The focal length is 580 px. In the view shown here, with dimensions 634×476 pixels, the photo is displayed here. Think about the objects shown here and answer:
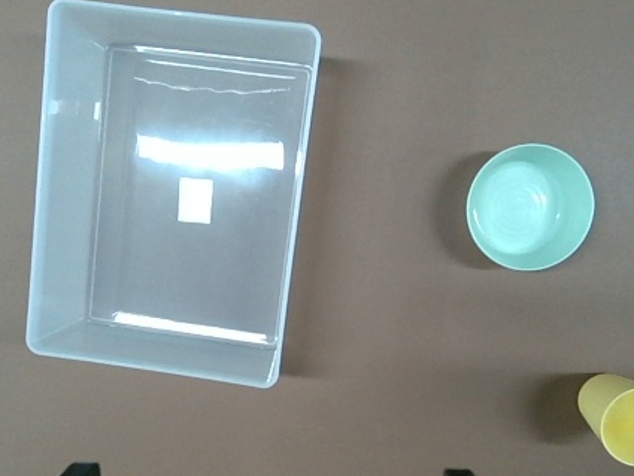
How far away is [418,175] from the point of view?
0.605 metres

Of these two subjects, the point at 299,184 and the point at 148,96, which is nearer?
the point at 299,184

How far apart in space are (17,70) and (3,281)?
22.8 cm

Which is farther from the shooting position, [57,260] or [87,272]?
[87,272]

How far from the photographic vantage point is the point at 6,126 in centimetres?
62.6

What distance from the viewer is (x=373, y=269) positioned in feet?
2.007

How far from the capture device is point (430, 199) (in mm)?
606

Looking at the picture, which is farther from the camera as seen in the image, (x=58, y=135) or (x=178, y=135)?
(x=178, y=135)

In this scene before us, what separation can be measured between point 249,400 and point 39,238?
0.895 feet

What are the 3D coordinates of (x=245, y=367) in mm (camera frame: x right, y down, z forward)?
(-70, 126, 554)

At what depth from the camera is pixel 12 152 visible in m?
0.627

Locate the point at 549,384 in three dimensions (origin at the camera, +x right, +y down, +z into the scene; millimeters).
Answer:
(248, 156, 607)

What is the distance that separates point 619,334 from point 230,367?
405 millimetres

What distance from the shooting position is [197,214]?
0.619 meters

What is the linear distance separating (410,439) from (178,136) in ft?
1.346

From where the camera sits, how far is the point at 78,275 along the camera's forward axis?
0.611m

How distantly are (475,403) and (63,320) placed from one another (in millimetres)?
443

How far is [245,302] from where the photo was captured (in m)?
0.620

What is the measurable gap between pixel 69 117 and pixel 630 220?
57.1 centimetres

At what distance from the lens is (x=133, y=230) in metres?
0.624

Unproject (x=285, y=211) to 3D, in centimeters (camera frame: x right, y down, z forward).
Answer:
(-3.3, -2.7, 61.4)
